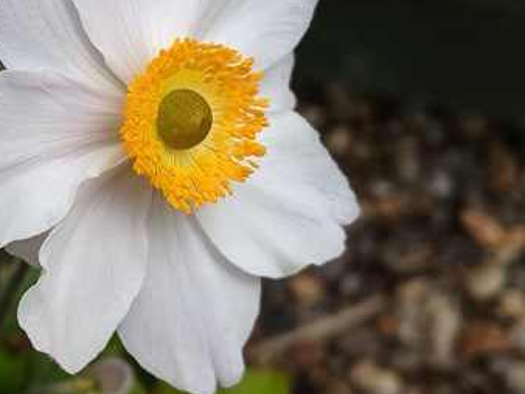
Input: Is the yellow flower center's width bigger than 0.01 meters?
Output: yes
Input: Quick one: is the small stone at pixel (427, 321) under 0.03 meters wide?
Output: yes
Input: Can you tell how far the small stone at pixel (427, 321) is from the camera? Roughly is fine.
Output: 0.39 meters
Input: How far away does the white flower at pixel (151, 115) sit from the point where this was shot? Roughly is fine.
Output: 0.21 meters
